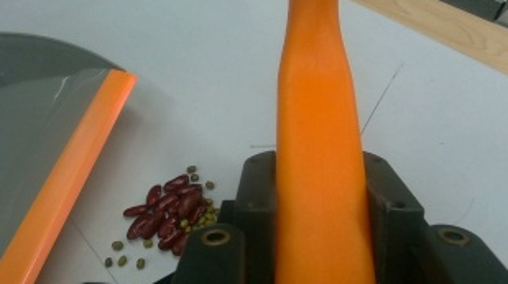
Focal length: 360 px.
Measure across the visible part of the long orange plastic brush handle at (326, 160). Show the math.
True size ≈ 2.2 cm
Edges: (278, 160), (362, 160)
Apparent size = 362 - 278 = 84 px
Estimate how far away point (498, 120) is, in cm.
24.9
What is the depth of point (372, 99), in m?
0.261
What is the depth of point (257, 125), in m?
0.244
